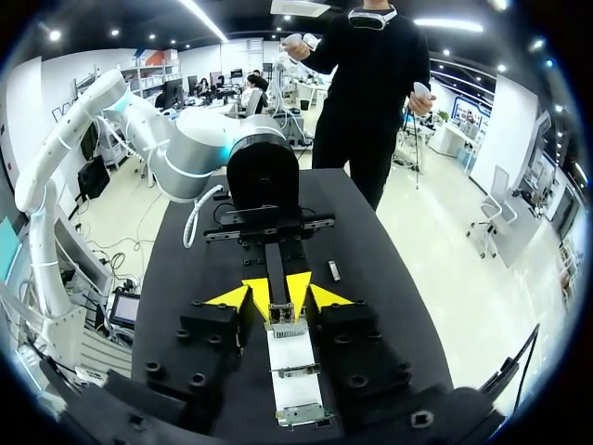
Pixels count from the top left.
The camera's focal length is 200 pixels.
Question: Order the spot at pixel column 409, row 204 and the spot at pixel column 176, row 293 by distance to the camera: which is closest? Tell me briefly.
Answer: Should be the spot at pixel column 176, row 293.

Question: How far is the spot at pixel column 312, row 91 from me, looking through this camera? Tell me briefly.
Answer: 3.910 meters, roughly.

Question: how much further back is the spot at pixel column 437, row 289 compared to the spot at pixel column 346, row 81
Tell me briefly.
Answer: About 0.536 meters.

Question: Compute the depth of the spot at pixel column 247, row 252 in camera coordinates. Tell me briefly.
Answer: That's 0.180 meters.

